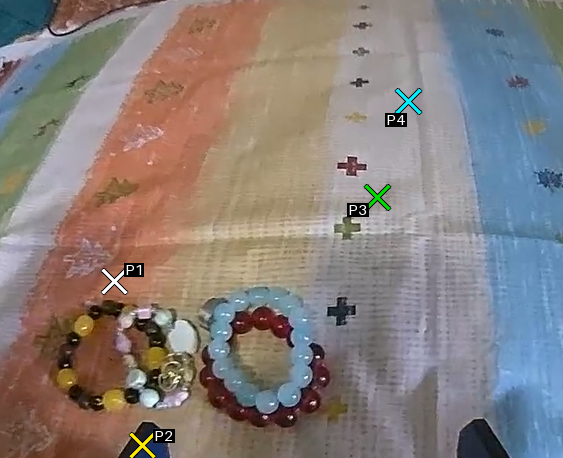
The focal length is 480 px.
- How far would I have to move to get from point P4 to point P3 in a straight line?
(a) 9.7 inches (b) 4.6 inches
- b
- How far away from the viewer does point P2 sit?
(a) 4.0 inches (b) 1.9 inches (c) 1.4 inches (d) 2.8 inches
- a
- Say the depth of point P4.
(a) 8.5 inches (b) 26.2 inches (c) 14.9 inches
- c
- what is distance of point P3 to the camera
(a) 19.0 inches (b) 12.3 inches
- b
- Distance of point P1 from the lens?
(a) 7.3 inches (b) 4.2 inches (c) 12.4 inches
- c
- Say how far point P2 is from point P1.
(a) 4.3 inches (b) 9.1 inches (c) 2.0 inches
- b
